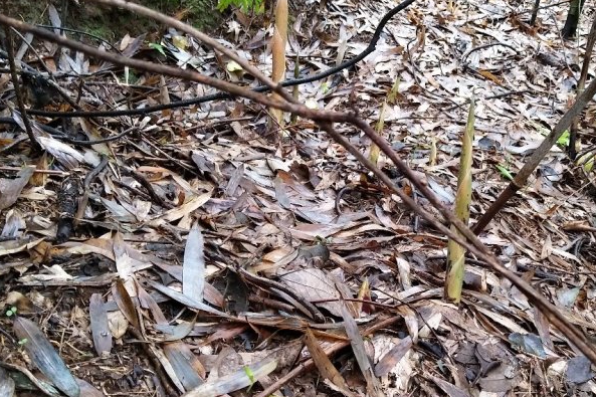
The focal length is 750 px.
3D distance between pixel (x=197, y=359) and the young bamboo sprout near (x=460, y=211) (m)	0.53
depth order pixel (x=93, y=384) vs the young bamboo sprout near (x=460, y=211) - farther	young bamboo sprout near (x=460, y=211)
pixel (x=352, y=311) depth (from camera) (m)	1.27
